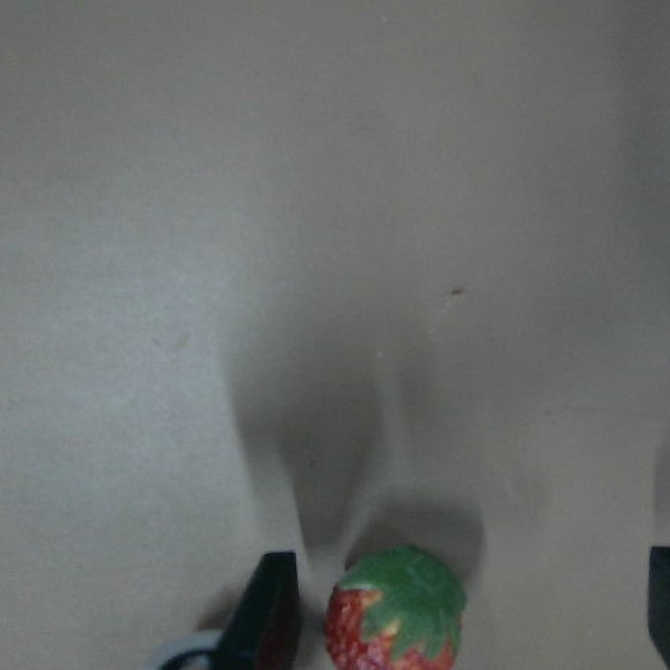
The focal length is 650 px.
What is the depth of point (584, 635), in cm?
17.6
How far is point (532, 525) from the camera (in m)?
0.162
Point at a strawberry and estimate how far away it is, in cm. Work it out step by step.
Position in the image: (398, 603)
Edges: (328, 607), (462, 607)
Size in pixels = 462 − 328 = 134 px
Physical size ≈ 3.1 cm
Distance from the camera = focal length × physical size ÷ size in pixels = 650 × 3.1 ÷ 134 = 15.0 cm
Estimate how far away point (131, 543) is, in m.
0.152
